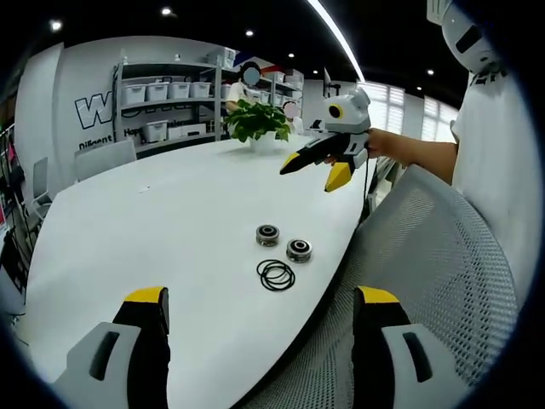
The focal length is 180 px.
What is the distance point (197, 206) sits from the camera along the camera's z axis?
0.42 meters

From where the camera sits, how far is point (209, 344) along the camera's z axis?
15.0 cm

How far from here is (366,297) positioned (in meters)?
0.09

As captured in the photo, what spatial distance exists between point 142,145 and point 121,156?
49.41 inches

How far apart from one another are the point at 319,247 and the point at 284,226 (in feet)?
0.28

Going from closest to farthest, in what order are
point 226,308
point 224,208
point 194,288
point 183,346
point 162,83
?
point 183,346
point 226,308
point 194,288
point 224,208
point 162,83

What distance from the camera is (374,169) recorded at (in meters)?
0.87

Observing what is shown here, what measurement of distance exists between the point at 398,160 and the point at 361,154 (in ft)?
0.43

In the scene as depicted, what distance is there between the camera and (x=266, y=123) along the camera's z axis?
0.86m

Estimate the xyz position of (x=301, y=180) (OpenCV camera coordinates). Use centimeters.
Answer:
(11.8, -9.4, 60.9)

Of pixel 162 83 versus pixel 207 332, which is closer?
pixel 207 332

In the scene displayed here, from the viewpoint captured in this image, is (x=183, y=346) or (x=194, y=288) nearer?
(x=183, y=346)

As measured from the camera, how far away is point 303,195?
49.6cm

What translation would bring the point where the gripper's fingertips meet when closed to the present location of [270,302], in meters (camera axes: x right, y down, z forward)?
(0.000, 0.064, 0.094)

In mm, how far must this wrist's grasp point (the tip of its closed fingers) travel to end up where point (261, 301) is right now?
114

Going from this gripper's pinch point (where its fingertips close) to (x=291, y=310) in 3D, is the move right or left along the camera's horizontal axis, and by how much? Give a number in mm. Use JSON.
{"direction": "right", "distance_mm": 27}

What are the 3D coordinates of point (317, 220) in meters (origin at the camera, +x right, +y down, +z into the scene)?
(0.109, 0.028, 0.386)

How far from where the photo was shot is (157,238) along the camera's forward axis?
0.30 meters

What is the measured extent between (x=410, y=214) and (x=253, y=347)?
0.933 feet

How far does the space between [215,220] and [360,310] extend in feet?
1.09

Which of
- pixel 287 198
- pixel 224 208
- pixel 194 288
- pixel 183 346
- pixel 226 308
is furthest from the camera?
pixel 287 198

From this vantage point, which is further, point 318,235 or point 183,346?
point 318,235

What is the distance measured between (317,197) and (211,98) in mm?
2433

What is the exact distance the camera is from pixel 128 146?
2.838ft

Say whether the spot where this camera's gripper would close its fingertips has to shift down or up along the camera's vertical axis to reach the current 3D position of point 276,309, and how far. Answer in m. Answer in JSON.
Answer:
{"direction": "down", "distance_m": 0.069}

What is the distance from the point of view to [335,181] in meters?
0.22

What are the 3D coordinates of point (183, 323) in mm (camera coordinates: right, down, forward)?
(-102, 140, 168)
